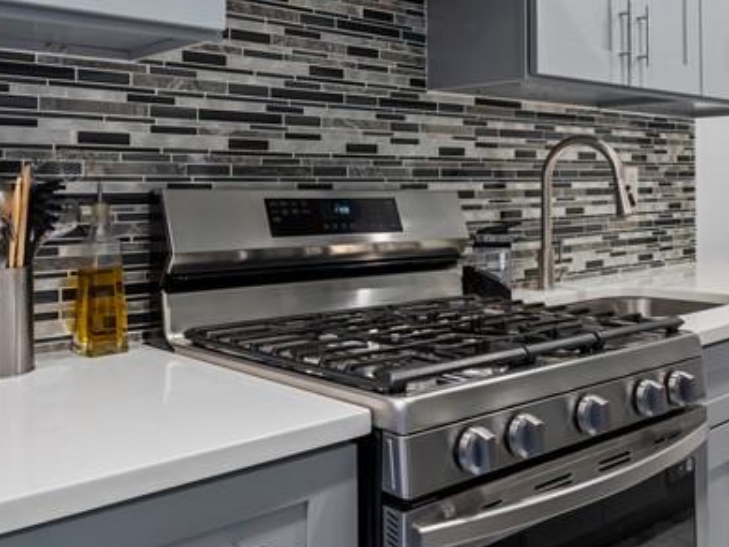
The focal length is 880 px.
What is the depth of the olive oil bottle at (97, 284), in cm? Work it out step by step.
Edges: (98, 192), (97, 356)
Real size ≈ 27.6 cm
Size in pixels = √((98 - 97)² + (356 - 192)²) = 164 px
Depth = focal length × real size / size in pixels = 880 × 27.6 / 164 = 148.1 cm
